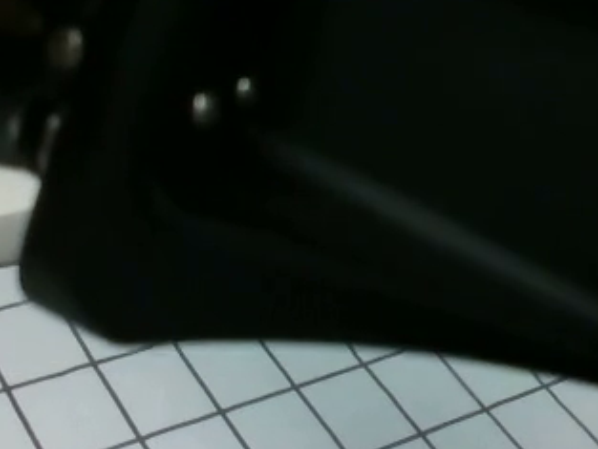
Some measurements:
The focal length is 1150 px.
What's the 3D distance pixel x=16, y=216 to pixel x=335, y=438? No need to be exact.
Roughly 0.20 m.
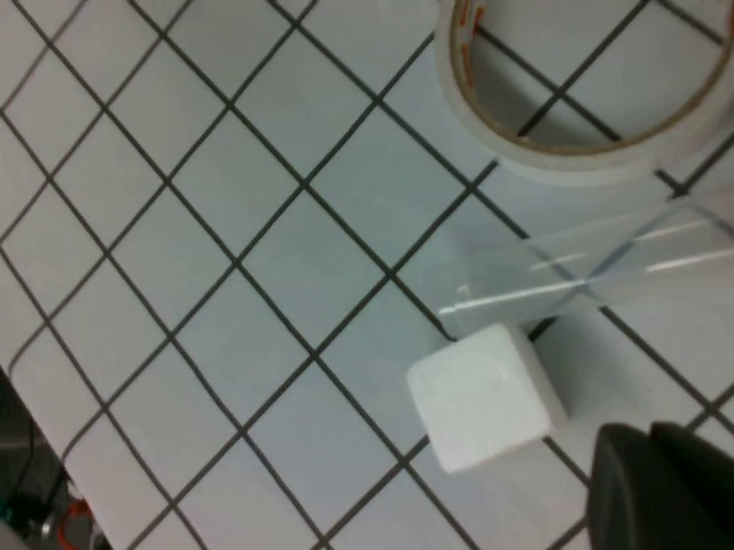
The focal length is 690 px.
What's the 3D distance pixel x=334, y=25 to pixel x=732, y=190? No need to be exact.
Roughly 0.15 m.
